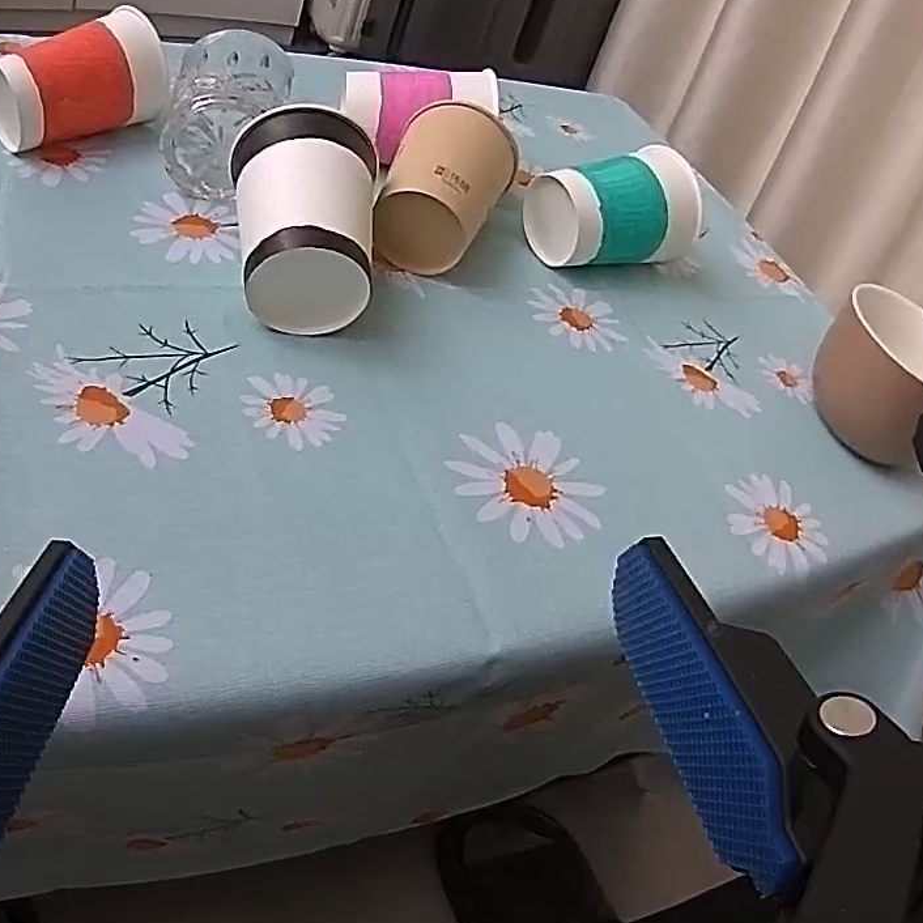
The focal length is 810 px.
> Trading the positions of the orange-sleeved cup at 77,93 and the pink-sleeved cup at 417,100, which of them, the orange-sleeved cup at 77,93 or the pink-sleeved cup at 417,100, moves to the left?
(A) the pink-sleeved cup
(B) the orange-sleeved cup
A
> Starting at the brown paper cup at 443,204 in the picture, which horizontal direction leads toward the orange-sleeved cup at 77,93, right or left?
(A) right
(B) left
B
> If the wrist camera were aimed at the pink-sleeved cup at 417,100, which way should it pan to aim at the green-sleeved cup at 613,208, left or right?
(A) left
(B) right
B
> For someone standing behind the camera and facing the same way, is the green-sleeved cup at 613,208 to their right or left of the brown paper cup at 443,204?
(A) left
(B) right
B
